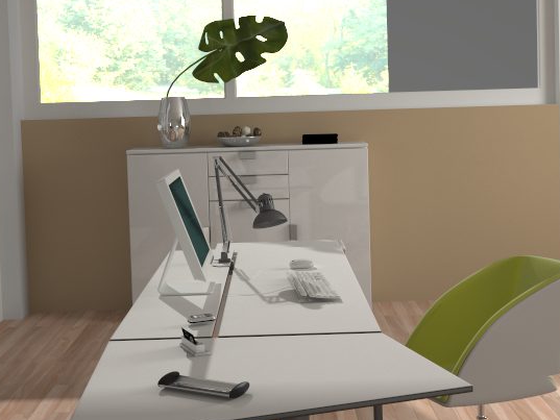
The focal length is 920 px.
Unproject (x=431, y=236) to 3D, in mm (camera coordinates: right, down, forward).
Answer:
(1020, 172, 6227)

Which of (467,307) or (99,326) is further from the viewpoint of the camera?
(99,326)

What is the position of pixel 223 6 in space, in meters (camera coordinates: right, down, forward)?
(-0.38, -1.37, 6.12)

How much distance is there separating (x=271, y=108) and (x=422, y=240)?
4.44 ft

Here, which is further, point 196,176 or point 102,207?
point 102,207

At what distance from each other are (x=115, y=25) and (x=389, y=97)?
1.93m

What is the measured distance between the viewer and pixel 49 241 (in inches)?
245

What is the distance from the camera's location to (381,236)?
6226 millimetres

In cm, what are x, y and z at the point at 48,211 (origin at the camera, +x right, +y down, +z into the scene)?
(-156, 0, 619)

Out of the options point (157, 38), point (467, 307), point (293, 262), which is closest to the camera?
point (467, 307)

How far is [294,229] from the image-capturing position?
228 inches

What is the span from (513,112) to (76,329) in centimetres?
318

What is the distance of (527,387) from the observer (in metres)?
2.95

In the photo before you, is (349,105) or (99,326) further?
(349,105)

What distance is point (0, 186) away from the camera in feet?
19.6

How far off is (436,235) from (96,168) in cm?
233

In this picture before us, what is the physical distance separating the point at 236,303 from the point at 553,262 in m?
1.09

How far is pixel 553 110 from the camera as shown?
6132 mm

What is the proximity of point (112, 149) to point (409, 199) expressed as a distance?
2.03 m

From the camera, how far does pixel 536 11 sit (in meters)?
6.16

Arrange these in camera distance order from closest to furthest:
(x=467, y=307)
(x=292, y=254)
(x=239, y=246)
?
(x=467, y=307) → (x=292, y=254) → (x=239, y=246)

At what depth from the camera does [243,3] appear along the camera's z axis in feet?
20.1

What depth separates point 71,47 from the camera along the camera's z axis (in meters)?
6.17
